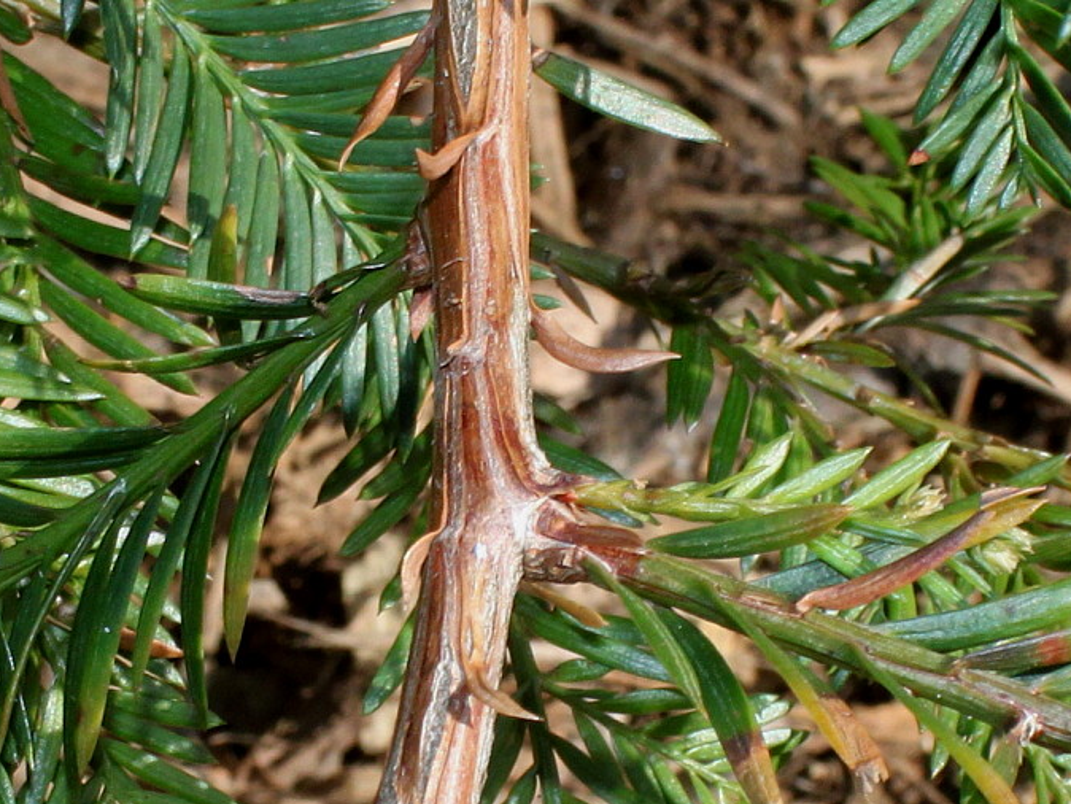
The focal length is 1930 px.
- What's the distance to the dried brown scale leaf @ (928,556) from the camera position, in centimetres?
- 14.7 centimetres.
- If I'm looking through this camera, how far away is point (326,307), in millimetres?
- 167 millimetres.
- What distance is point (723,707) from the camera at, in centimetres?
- 15.0 centimetres.
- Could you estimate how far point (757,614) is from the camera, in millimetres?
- 149 millimetres.
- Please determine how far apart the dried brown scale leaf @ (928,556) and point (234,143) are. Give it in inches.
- 3.3 inches.
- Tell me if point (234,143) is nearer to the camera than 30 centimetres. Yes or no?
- Yes.
